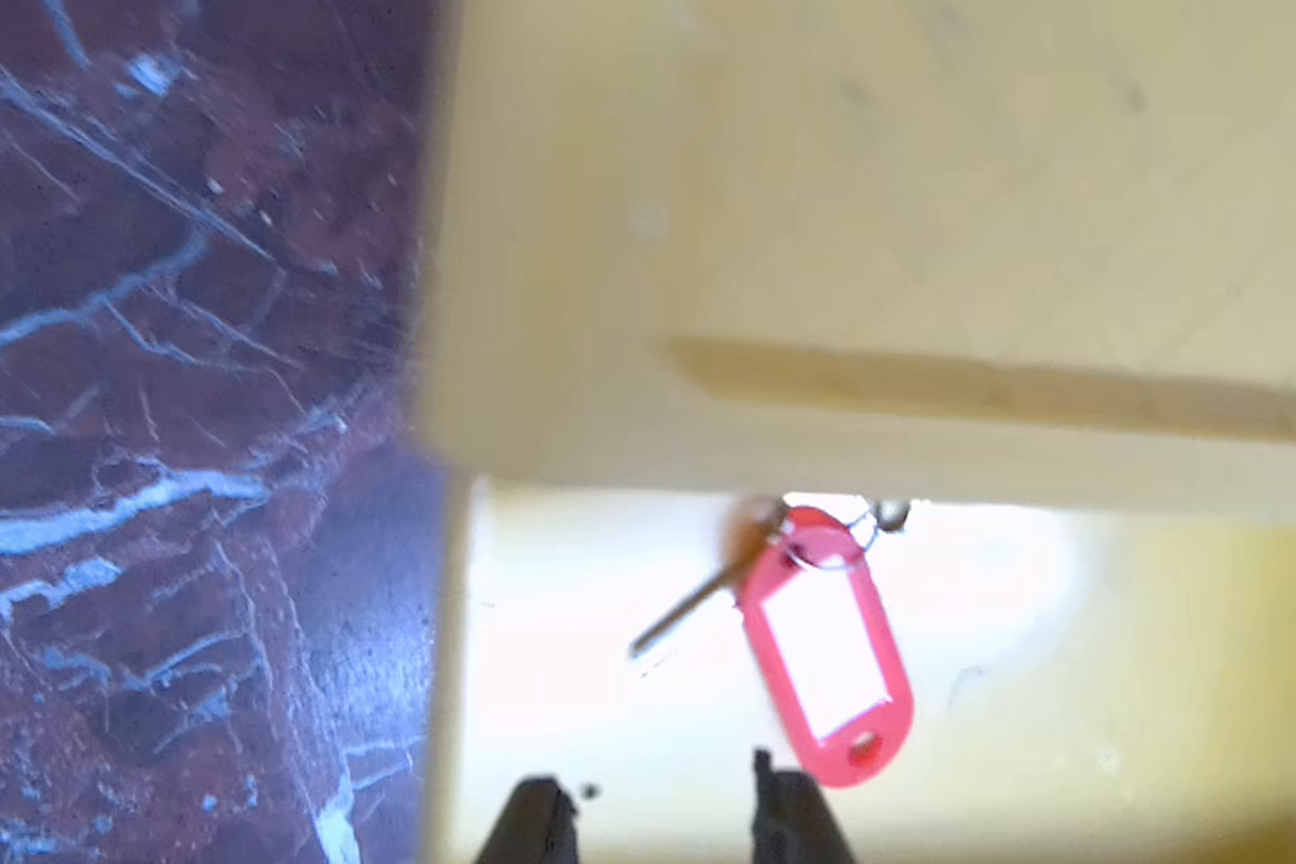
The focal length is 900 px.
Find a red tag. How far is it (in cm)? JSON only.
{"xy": [824, 646], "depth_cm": 14.4}
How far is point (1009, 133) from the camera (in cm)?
6.5
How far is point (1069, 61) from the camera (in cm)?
6.5
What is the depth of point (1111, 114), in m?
0.067
